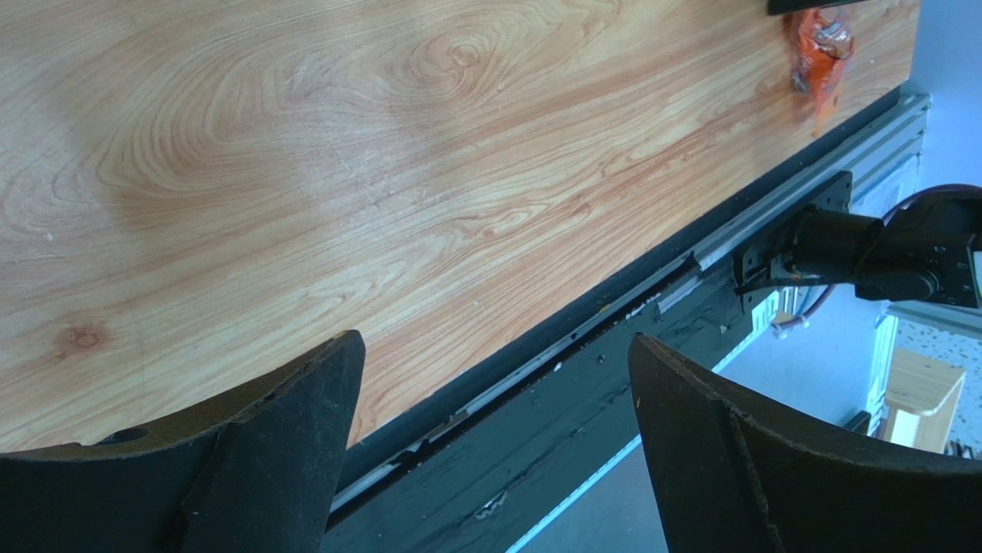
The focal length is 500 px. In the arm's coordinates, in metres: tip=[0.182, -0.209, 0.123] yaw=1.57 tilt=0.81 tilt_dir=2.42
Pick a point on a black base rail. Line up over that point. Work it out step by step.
Black base rail: at (599, 346)
Going straight down, the gripper lands at: (359, 261)
Error right in the picture ≈ 0.174 m
Error up in the picture ≈ -0.091 m
Picture right, in the arm's axes = (cos(yaw), sin(yaw)) = (cos(1.57), sin(1.57)) = (0.001, 1.000)
Picture up, in the arm's axes = (-sin(yaw), cos(yaw)) = (-1.000, 0.001)
Move = error right * picture right + error up * picture up = 0.174 * (0.001, 1.000) + (-0.091) * (-1.000, 0.001) = (0.091, 0.174) m
New position = tip + move = (0.182, -0.209) + (0.091, 0.174) = (0.273, -0.035) m
Distance to move = sqrt(0.091^2 + 0.174^2) = 0.196 m
Lined up already (within 0.02 m)? 0.196 >= 0.02, so no
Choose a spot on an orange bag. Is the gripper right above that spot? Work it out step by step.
Orange bag: at (815, 47)
Going straight down, the gripper lands at: (359, 261)
Error right in the picture ≈ 0.405 m
Error up in the picture ≈ 0.131 m
Picture right, in the arm's axes = (cos(yaw), sin(yaw)) = (cos(1.57), sin(1.57)) = (0.001, 1.000)
Picture up, in the arm's axes = (-sin(yaw), cos(yaw)) = (-1.000, 0.001)
Move = error right * picture right + error up * picture up = 0.405 * (0.001, 1.000) + 0.131 * (-1.000, 0.001) = (-0.131, 0.405) m
New position = tip + move = (0.182, -0.209) + (-0.131, 0.405) = (0.051, 0.196) m
Distance to move = sqrt((-0.131)^2 + 0.405^2) = 0.426 m
Lined up (within 0.02 m)? 0.426 >= 0.02, so no
